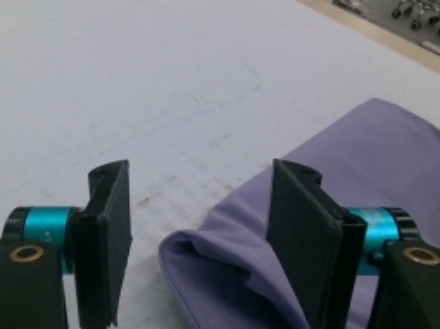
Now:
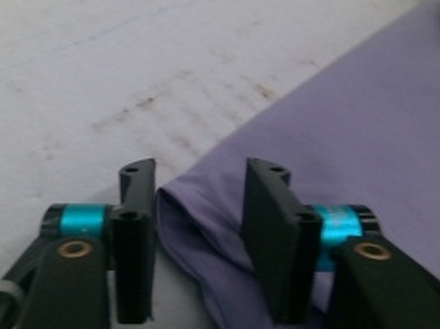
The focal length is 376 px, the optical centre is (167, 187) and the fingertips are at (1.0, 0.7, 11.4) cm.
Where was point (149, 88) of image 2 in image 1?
[145, 190]
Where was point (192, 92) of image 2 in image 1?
[178, 192]
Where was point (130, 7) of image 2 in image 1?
[129, 129]
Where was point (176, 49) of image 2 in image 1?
[164, 159]
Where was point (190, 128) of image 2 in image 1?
[177, 220]
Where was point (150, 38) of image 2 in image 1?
[145, 152]
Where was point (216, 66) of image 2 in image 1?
[195, 171]
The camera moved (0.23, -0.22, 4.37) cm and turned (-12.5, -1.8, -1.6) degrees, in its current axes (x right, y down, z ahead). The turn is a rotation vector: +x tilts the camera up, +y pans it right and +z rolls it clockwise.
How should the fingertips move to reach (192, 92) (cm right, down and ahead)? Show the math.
Same point in image 1: (178, 192)
Lens distortion: small
With the camera's turn undone = (178, 192) rotated by (12.5, 1.8, 1.6) degrees = (191, 109)
Shift in y = 109 − 92 = 17 px
Pixels from centre = 109 − 187 = -78 px
Depth = (focal length × move down − pixels from centre × move ahead) / shift = (376 × (-0.22) − (-78) × 4.37) / 17 = (-82.72 − (-340.86)) / 17 = 258.14 / 17 = 15.2 cm
Right of the camera = (x − centre x) × depth / focal length = (192 − 167) × 15.2 / 376 = 1.0 cm
Down from the camera = (y − centre y) × depth / focal length = (92 − 187) × 15.2 / 376 = -3.8 cm
From the fingertips = (right, down, depth) − fingertips = (1.0, -3.8, 15.2) − (1.0, 0.7, 11.4) = (0.0, -4.5, 3.8) cm
Between the fingers? no
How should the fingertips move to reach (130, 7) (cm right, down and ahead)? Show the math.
Same point in image 1: (129, 129)
Lens distortion: small
With the camera's turn undone = (129, 129) rotated by (12.5, 1.8, 1.6) degrees = (142, 40)
Shift in y = 40 − 7 = 33 px
Pixels from centre = 40 − 187 = -147 px
Depth = (focal length × move down − pixels from centre × move ahead) / shift = (376 × (-0.22) − (-147) × 4.37) / 33 = (-82.72 − (-642.39)) / 33 = 559.67 / 33 = 17.0 cm
Right of the camera = (x − centre x) × depth / focal length = (130 − 167) × 17.0 / 376 = -1.7 cm
Down from the camera = (y − centre y) × depth / focal length = (7 − 187) × 17.0 / 376 = -8.1 cm
From the fingertips = (right, down, depth) − fingertips = (-1.7, -8.1, 17.0) − (1.0, 0.7, 11.4) = (-2.7, -8.8, 5.6) cm
Between the fingers? no
